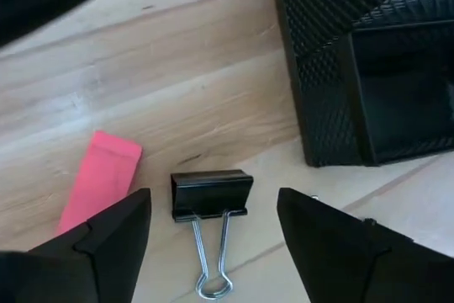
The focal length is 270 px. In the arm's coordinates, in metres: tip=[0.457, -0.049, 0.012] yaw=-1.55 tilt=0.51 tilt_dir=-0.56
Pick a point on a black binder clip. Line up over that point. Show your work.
Black binder clip: pixel (211, 195)
Where the gripper would land: (214, 201)
Offset right in the picture ≈ -0.002 m
Offset up in the picture ≈ 0.003 m
Picture right, in the arm's axes = (cos(yaw), sin(yaw)) = (cos(-1.55), sin(-1.55)) = (0.021, -1.000)
Picture up, in the arm's axes = (-sin(yaw), cos(yaw)) = (1.000, 0.021)
Move = offset right * picture right + offset up * picture up = -0.002 * (0.021, -1.000) + 0.003 * (1.000, 0.021) = (0.003, 0.002) m
Target = tip + move = (0.457, -0.049) + (0.003, 0.002) = (0.460, -0.047) m
Distance to move = sqrt(0.003^2 + 0.002^2) = 0.004 m
Lined up to begin with (within 0.02 m)? 0.004 < 0.02, so yes
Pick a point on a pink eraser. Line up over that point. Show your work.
Pink eraser: pixel (102, 178)
Where the gripper would land: (214, 201)
Offset right in the picture ≈ -0.045 m
Offset up in the picture ≈ 0.010 m
Picture right, in the arm's axes = (cos(yaw), sin(yaw)) = (cos(-1.55), sin(-1.55)) = (0.021, -1.000)
Picture up, in the arm's axes = (-sin(yaw), cos(yaw)) = (1.000, 0.021)
Move = offset right * picture right + offset up * picture up = -0.045 * (0.021, -1.000) + 0.010 * (1.000, 0.021) = (0.009, 0.045) m
Target = tip + move = (0.457, -0.049) + (0.009, 0.045) = (0.466, -0.004) m
Distance to move = sqrt(0.009^2 + 0.045^2) = 0.046 m
Lined up to begin with (within 0.02 m)? 0.046 >= 0.02, so no
